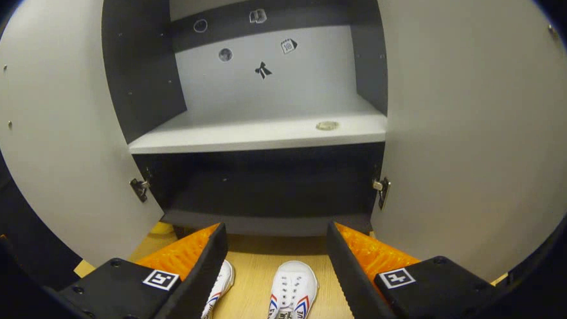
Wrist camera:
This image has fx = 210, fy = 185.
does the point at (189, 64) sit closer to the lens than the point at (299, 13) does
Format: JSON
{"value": false}
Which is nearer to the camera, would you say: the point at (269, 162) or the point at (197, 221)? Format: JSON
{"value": "point at (197, 221)"}
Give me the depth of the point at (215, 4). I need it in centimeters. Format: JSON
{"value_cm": 34.7}
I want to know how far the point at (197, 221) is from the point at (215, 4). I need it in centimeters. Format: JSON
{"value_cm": 58.9}
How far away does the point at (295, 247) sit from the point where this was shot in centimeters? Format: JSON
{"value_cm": 44.8}
